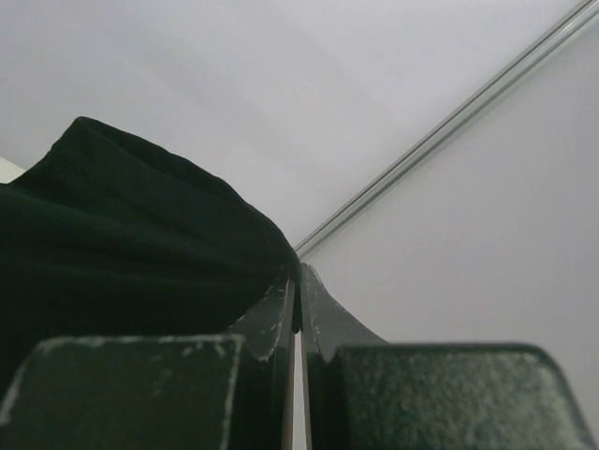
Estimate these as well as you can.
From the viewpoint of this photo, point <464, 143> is 648 mm away.
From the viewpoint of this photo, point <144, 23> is 577 mm away.
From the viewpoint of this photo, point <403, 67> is 620 mm away.
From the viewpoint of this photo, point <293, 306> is 100 mm away.
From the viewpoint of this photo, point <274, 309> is 96 mm away.
